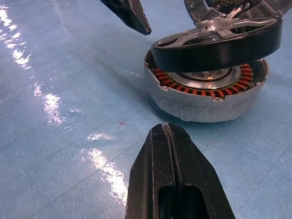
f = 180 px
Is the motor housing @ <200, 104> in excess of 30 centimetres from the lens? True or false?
False

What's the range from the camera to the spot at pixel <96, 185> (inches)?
Roughly 4.6 inches.

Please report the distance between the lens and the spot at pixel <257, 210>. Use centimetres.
Maybe 10.1 centimetres.

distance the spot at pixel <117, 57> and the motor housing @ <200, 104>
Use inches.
I get 5.7 inches.

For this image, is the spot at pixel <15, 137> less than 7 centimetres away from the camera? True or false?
False

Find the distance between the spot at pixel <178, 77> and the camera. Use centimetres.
I'd say 14.3 centimetres.

